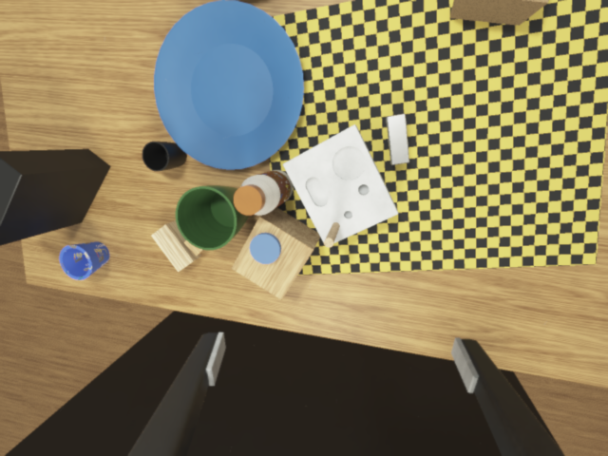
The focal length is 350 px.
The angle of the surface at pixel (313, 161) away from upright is 90 deg.
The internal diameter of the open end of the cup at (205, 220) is 7cm.
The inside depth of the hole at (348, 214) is 1cm.
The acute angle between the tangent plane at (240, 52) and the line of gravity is 90 deg.
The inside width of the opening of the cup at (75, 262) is 4cm.
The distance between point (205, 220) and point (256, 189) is 14cm.
